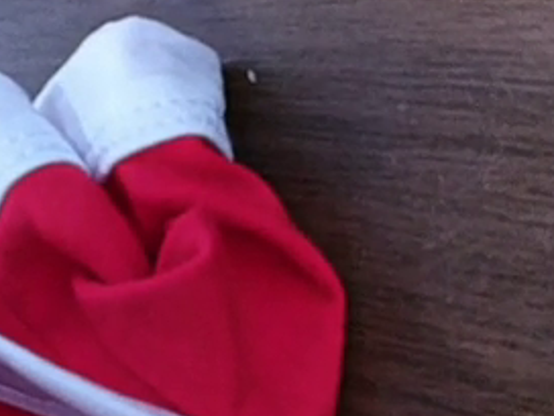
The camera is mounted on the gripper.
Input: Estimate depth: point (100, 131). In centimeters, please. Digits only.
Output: 8.9
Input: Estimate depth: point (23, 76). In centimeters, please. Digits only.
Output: 13.8
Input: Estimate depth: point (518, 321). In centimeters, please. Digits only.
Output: 7.7
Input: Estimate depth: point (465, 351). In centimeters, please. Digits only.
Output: 8.1
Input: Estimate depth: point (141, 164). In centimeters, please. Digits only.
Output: 8.7
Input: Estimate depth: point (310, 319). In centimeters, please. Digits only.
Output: 8.5
